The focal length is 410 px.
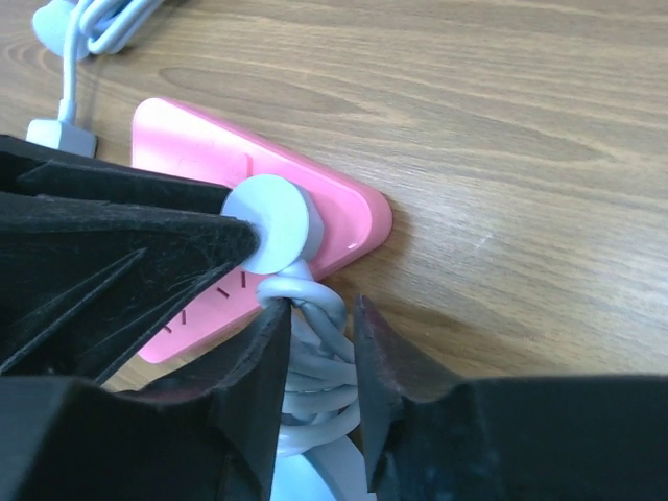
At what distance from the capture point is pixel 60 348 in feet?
0.391

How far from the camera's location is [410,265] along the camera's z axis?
18.4 cm

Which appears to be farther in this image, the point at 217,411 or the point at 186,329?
the point at 186,329

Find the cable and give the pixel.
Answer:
[310,302]

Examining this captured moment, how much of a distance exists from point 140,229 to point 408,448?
0.316 ft

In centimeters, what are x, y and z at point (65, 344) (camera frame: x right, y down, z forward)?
(-7.9, 2.7, 12.0)

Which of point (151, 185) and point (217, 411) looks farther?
point (151, 185)

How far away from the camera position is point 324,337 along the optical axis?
15.1 centimetres

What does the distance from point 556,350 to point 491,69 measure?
0.117m

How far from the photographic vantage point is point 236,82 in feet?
0.786

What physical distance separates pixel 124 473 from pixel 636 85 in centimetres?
18.9

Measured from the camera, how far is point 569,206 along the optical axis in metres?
0.156

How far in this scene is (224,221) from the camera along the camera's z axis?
5.26 inches

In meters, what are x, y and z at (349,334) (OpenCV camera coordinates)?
(0.006, 0.038, 0.194)

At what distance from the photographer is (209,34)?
0.253 metres

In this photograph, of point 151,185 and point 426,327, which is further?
point 426,327

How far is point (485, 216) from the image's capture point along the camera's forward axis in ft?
0.558

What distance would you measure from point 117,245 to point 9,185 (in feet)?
0.138
